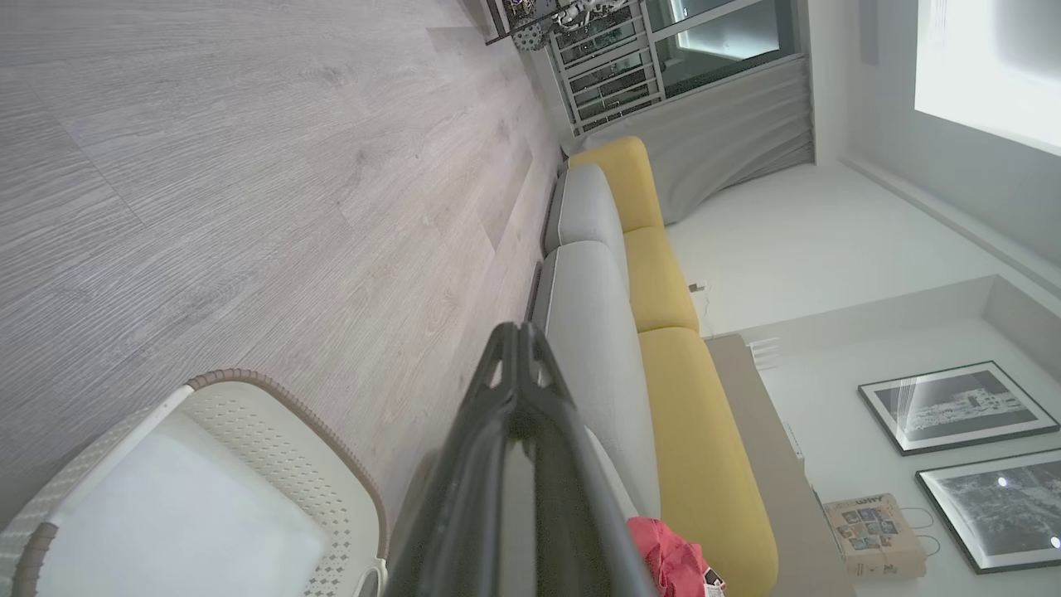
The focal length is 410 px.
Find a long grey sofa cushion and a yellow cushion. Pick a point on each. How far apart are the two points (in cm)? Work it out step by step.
Long grey sofa cushion: at (583, 316), depth ≈ 141.5 cm
Yellow cushion: at (620, 156), depth ≈ 290.3 cm
Offset in the image plane ≈ 113.1 cm
Depth offset = 290.3 − 141.5 = 148.8 cm
Distance = √(offset in the image plane² + depth offset²) = √(113.1² + 148.8²) = 186.9 cm
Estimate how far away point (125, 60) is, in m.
0.463
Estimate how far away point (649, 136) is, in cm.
351.8
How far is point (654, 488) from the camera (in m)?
1.202
